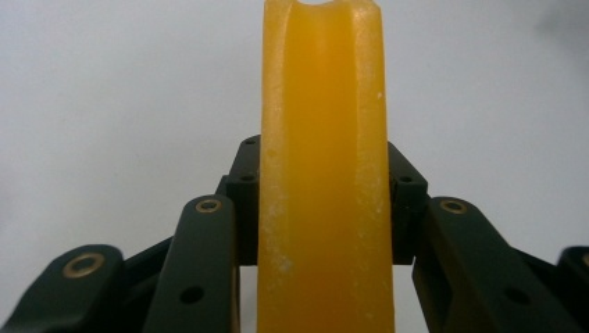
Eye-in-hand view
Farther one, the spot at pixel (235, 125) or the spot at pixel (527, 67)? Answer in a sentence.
That's the spot at pixel (527, 67).
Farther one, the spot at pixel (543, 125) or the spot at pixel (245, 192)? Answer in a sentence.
That's the spot at pixel (543, 125).
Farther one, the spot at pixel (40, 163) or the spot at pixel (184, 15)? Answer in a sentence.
That's the spot at pixel (184, 15).
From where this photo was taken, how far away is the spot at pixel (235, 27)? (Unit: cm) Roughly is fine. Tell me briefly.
Around 21 cm.
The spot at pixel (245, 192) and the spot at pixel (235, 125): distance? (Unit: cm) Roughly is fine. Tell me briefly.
Around 12 cm, point to point.
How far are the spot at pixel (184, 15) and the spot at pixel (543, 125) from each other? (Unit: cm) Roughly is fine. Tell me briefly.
Just about 27 cm.
